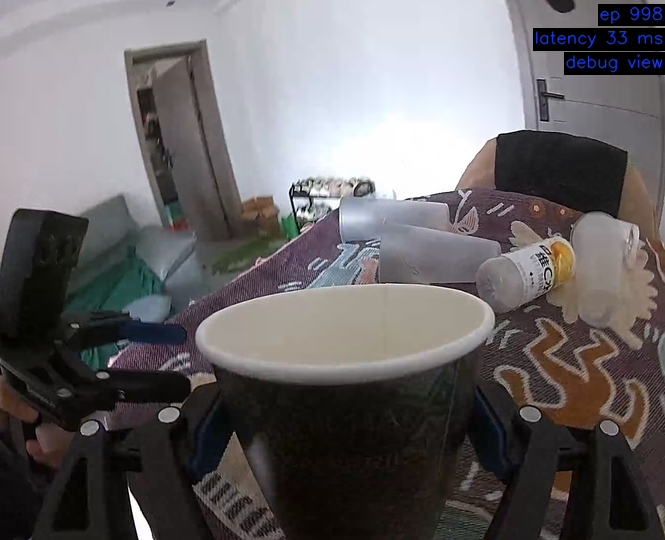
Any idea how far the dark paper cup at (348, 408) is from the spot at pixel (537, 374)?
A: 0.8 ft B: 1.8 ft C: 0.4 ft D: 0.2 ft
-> A
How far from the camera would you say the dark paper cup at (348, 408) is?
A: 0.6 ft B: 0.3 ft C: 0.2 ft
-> C
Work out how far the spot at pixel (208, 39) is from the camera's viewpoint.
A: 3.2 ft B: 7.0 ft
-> B
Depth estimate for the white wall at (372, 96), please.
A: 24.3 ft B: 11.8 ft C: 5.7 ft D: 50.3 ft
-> C
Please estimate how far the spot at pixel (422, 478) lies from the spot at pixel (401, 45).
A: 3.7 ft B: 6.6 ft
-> B
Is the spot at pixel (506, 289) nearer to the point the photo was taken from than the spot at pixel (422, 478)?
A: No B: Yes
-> A
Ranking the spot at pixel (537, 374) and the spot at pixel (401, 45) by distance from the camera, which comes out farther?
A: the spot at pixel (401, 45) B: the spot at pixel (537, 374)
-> A
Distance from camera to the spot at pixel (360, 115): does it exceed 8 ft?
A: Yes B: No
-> B
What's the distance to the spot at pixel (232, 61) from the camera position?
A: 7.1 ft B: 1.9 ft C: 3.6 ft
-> A
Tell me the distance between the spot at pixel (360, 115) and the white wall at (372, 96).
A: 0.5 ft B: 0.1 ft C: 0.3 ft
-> A
